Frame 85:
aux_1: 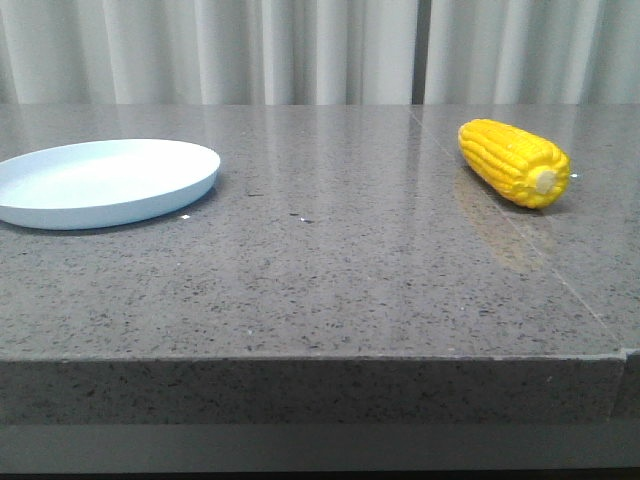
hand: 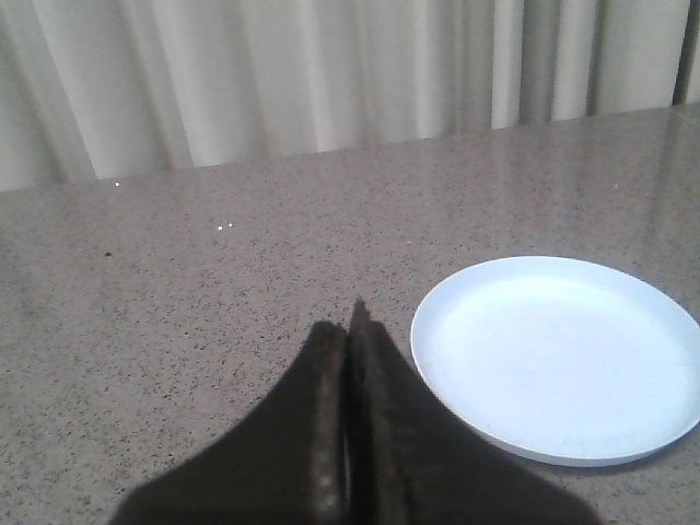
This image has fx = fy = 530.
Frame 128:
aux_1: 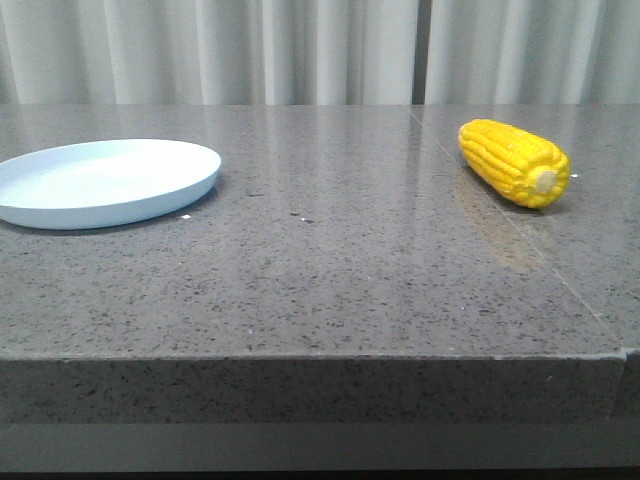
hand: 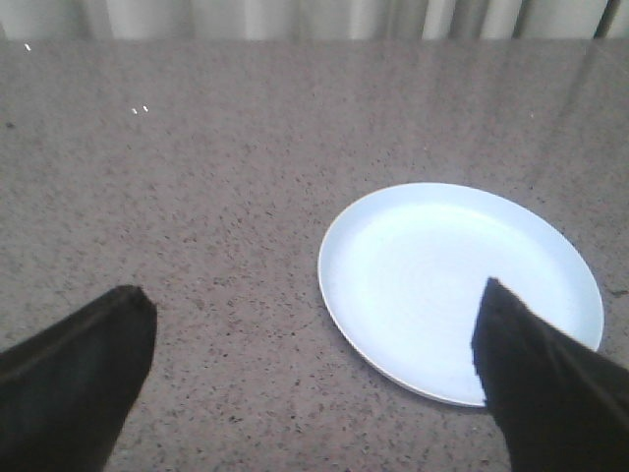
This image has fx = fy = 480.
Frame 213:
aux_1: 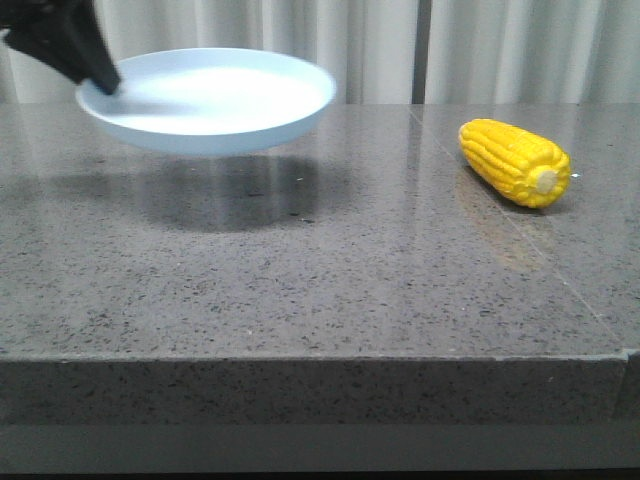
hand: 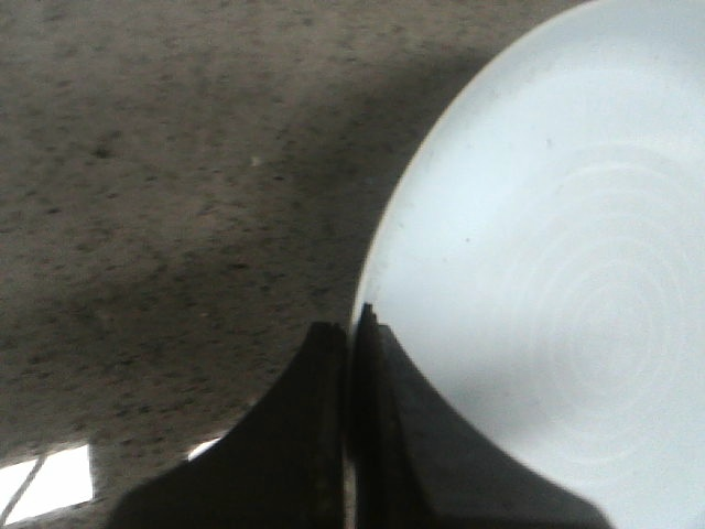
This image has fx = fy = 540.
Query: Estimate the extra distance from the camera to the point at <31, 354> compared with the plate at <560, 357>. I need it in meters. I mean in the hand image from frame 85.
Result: approx. 0.068 metres
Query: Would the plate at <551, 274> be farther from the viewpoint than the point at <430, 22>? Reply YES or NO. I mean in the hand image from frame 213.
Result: NO
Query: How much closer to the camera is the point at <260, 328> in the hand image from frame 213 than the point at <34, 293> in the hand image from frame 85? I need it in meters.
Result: 0.326 metres
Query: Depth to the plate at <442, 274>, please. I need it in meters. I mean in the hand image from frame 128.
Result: approx. 0.349 metres
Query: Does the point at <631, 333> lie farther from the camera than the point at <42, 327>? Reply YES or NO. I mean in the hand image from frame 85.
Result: NO
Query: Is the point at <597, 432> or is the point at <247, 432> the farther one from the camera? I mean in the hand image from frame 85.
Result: the point at <597, 432>
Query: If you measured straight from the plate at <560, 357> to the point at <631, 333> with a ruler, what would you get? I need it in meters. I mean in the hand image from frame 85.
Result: approx. 0.056 metres
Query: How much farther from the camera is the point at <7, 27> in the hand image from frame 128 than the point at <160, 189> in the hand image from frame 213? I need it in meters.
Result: 0.434 metres
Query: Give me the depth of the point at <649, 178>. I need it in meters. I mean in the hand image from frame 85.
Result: approx. 0.560 metres
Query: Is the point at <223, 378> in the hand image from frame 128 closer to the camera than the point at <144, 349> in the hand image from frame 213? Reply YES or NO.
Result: NO
